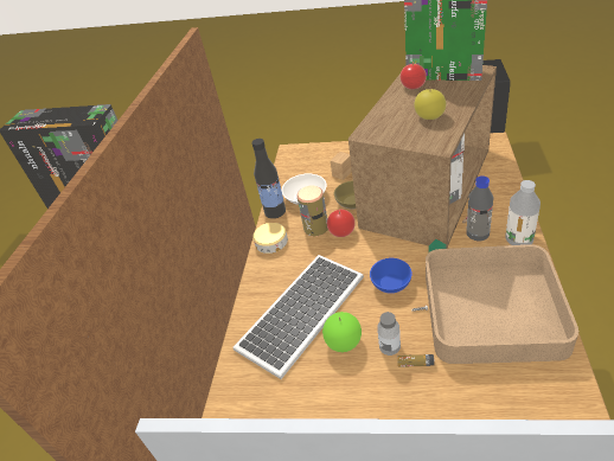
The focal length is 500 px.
[request] Which lies at the greater depth: the surface at <6, 384> or the surface at <477, 270>?
1. the surface at <6, 384>
2. the surface at <477, 270>
[reply] 2. the surface at <477, 270>
[request] Quick sanity check: the bowl at <390, 275> more than 54 centimetres out from the camera?
1. Yes
2. No
[reply] 1. Yes
[request] What's the camera depth reading for the box at <446, 17>?
1. 28.8 centimetres
2. 57.3 centimetres
3. 113.9 centimetres
[reply] 3. 113.9 centimetres
[request] How far from the camera would you say the bottle at <523, 215> is?
1. 108.9 centimetres
2. 162.2 centimetres
[reply] 1. 108.9 centimetres
[request] Tell me how far into the scene the bin at <498, 306> sits, measured from the camera.
1. 104.5 centimetres
2. 53.3 centimetres
[reply] 1. 104.5 centimetres
[request] distance from camera to the surface at <503, 293>?
1. 106.7 centimetres
2. 199.1 centimetres
[reply] 1. 106.7 centimetres
